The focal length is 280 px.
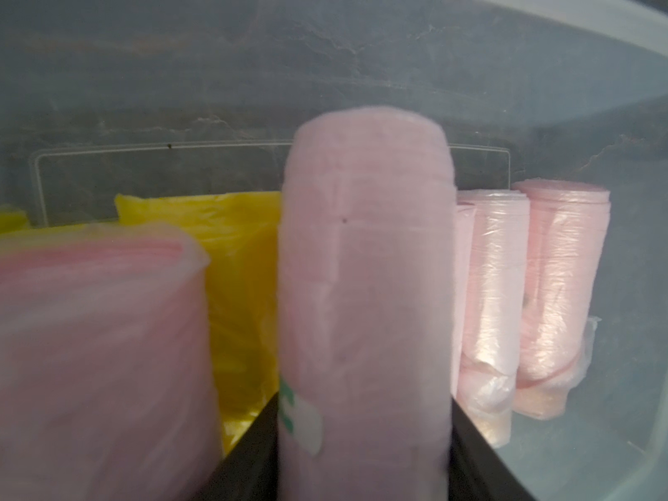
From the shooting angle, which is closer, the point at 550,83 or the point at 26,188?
the point at 26,188

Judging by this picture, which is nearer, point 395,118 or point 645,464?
point 395,118

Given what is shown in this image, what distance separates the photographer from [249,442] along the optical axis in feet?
0.235

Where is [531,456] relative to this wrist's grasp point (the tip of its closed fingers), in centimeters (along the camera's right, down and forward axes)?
(18.9, 14.3, 17.2)

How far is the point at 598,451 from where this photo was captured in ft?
1.043

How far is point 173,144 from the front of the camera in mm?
125

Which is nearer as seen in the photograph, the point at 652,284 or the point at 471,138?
the point at 471,138

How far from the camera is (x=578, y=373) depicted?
15.8 cm

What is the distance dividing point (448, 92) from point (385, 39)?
1.89 inches

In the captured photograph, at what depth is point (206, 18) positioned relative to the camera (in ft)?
0.395

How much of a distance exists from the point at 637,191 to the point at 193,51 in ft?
1.241

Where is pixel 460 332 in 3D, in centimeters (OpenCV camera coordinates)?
(6.4, 3.8, 13.7)

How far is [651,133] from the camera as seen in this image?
243 mm

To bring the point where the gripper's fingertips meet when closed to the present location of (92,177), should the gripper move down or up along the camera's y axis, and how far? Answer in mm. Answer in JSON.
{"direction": "up", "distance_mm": 77}

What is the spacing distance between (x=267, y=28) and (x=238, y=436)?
0.520 ft

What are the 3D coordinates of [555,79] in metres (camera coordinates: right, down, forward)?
(0.159, -0.115, 0.189)

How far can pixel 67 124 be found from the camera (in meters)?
0.113

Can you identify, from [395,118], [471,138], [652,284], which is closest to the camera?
[395,118]

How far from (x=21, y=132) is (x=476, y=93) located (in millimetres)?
217

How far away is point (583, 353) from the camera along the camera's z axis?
157mm

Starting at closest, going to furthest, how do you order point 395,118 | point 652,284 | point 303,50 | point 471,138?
1. point 395,118
2. point 303,50
3. point 471,138
4. point 652,284

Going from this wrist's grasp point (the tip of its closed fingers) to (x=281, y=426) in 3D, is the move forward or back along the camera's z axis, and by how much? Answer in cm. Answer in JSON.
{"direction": "back", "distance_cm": 2.2}

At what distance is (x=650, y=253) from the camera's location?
0.281 meters

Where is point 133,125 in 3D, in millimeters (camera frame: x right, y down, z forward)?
(-81, -47, 120)

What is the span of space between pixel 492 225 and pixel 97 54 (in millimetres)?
175

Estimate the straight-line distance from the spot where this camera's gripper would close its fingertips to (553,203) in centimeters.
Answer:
13.3

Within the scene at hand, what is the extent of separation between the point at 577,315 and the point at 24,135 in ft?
0.855
